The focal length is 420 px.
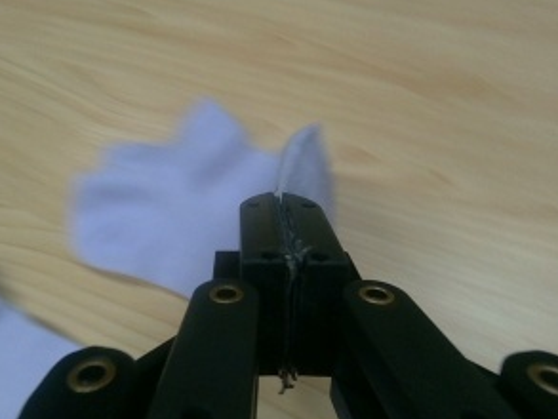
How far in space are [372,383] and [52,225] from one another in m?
0.183

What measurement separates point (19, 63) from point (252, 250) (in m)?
0.252

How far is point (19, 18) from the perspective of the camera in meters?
0.268

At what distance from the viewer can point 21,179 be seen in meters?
0.207

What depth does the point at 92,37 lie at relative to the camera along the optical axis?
0.257 metres

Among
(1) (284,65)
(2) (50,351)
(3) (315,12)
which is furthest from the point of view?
(3) (315,12)

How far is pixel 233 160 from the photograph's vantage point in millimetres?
208

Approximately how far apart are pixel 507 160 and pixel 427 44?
84 mm

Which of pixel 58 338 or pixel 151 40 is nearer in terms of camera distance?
pixel 58 338

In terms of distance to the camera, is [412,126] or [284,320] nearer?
[284,320]

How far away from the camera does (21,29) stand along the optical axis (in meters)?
0.263

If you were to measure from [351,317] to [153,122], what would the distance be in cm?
18.5

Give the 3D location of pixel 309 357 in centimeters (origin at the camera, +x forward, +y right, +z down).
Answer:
(8.1, 0.6, 2.9)

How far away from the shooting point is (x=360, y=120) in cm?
22.2

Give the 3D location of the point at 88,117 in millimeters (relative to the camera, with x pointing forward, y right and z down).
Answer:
(226, -108, -53)

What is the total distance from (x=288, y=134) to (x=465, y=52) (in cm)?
11.4

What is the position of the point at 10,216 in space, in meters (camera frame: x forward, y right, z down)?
(0.197, -0.137, 0.003)

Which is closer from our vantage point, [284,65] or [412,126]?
[412,126]

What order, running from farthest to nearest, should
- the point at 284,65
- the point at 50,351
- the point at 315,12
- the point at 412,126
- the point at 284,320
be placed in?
1. the point at 315,12
2. the point at 284,65
3. the point at 412,126
4. the point at 50,351
5. the point at 284,320

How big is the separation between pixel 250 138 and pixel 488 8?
0.167 m

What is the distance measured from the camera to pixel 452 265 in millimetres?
185

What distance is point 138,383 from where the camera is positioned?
0.058 meters

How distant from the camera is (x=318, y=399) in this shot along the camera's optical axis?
0.525ft
